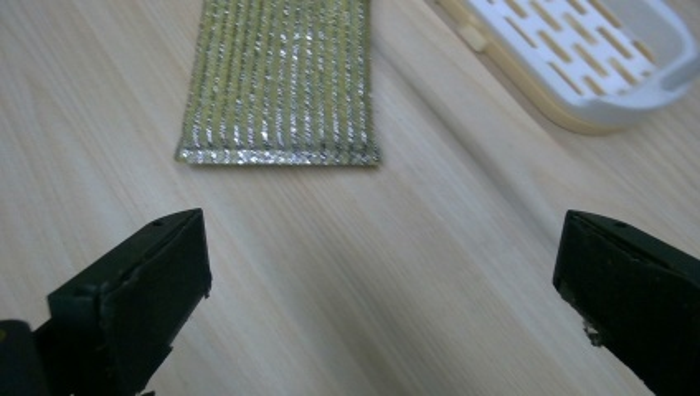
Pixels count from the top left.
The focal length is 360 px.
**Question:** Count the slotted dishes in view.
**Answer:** There is one slotted dish.

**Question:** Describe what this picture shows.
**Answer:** A shiny striped gold-and-silver scrubbing pad and a white and beige slotted dish lie on a light wood-grain surface, with two dark gripper fingers at the lower edges.

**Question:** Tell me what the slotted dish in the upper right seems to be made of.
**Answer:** Plastic

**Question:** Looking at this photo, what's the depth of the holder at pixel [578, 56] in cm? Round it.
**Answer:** about 18cm

